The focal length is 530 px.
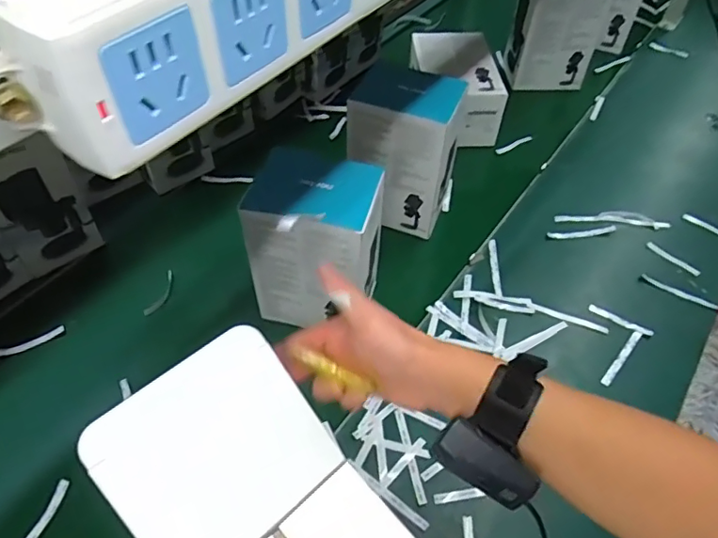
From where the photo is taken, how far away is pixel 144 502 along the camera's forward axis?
371 mm

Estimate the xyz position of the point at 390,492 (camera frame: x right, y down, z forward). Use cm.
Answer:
(3.8, 26.5, 63.4)

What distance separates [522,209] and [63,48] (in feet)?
2.839

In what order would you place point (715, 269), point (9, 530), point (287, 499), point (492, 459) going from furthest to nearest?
point (715, 269)
point (9, 530)
point (287, 499)
point (492, 459)

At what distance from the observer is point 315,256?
2.106ft

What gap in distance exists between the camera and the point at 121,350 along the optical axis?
29.09 inches

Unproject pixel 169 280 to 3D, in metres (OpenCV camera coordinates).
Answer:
(-0.295, 0.018, 0.834)

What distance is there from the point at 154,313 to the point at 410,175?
436 millimetres

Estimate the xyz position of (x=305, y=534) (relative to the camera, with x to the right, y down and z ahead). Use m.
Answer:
(-0.040, 0.200, 0.401)

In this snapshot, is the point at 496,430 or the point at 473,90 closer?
the point at 496,430

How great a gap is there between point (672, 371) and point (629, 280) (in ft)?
0.551

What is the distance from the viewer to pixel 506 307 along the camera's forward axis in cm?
79.6

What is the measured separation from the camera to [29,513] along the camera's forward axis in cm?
61.8

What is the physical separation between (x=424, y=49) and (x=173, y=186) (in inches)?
22.02

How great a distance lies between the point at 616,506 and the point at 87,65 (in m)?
0.385

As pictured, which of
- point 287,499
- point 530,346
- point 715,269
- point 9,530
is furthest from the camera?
point 715,269

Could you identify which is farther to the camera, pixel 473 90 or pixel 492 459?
pixel 473 90

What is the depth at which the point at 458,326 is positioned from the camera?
2.548 ft

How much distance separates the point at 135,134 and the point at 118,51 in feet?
0.085

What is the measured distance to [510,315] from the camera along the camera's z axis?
79.1 centimetres

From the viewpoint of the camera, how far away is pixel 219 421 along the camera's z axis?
1.336 feet

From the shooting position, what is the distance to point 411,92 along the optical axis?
75.1cm

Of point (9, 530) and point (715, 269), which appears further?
point (715, 269)
